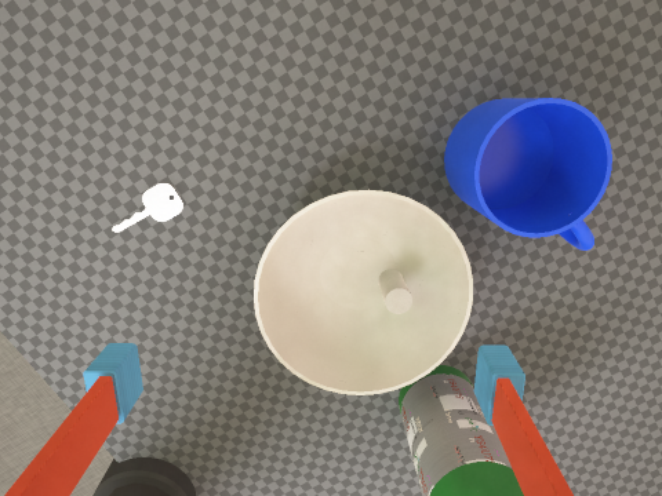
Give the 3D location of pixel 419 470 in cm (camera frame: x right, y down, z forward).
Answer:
(6.3, 15.8, 35.4)

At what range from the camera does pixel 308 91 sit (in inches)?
14.63

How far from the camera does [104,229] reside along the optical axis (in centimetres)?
39.7

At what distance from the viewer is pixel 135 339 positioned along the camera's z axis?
0.424m

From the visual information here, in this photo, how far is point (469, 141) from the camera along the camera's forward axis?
0.332 m

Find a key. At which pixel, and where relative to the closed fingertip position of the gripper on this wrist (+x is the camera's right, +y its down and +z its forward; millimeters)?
(156, 205), offset (-127, -71, 228)

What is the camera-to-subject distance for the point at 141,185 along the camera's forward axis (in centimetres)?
38.8

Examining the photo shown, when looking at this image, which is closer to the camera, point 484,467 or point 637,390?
point 484,467

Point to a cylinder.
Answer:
[395, 291]

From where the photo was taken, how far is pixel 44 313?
1.364 ft

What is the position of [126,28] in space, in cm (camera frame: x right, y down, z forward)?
(-14.5, -15.5, 35.7)

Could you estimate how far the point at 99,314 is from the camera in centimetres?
41.7

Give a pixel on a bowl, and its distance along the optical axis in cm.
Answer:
(342, 298), 41.4 cm

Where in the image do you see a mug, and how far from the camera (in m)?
[531,166], 0.387 m

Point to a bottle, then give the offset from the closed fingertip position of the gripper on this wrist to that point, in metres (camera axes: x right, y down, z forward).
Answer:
[454,438], offset (0.093, 0.093, 0.183)

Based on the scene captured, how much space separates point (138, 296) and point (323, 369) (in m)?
0.163

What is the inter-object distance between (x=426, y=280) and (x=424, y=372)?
7.2cm

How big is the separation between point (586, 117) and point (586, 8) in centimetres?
11.0

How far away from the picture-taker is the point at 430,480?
1.089 ft

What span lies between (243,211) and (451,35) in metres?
0.204

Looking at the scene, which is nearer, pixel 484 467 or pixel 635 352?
pixel 484 467
